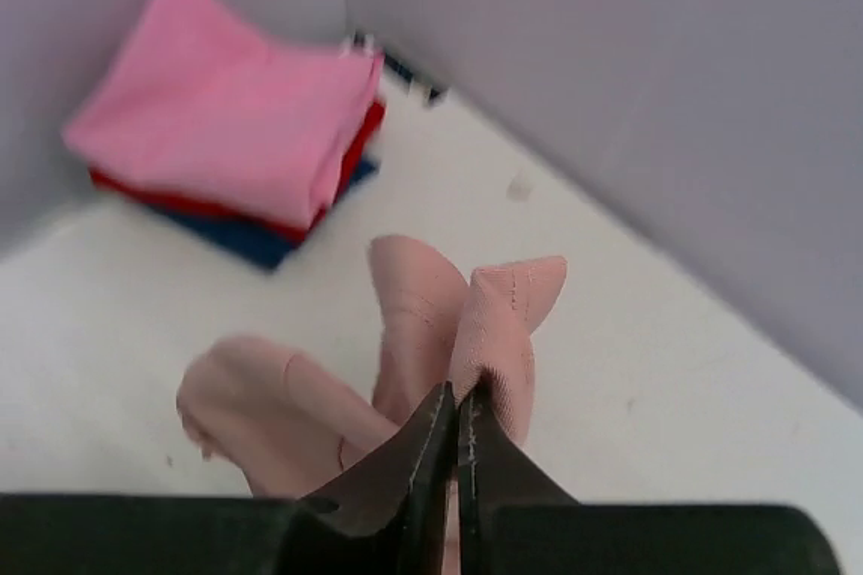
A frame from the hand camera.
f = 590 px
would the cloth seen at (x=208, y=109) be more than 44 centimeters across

Nope

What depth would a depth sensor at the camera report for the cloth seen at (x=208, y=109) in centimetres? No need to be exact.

52 centimeters

